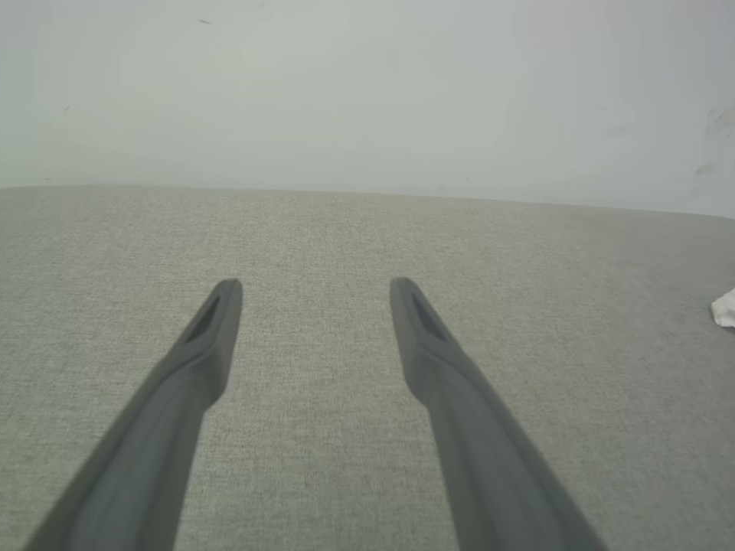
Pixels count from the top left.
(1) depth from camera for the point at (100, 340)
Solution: 21cm.
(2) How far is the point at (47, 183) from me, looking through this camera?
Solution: 53cm.
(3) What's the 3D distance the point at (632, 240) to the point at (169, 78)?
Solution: 61cm.
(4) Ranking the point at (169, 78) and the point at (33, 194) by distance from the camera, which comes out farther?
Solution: The point at (169, 78).
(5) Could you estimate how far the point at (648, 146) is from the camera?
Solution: 66cm.
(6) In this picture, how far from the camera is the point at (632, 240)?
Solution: 42cm.
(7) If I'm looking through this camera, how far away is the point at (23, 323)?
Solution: 21cm.
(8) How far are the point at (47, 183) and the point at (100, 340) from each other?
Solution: 51cm.
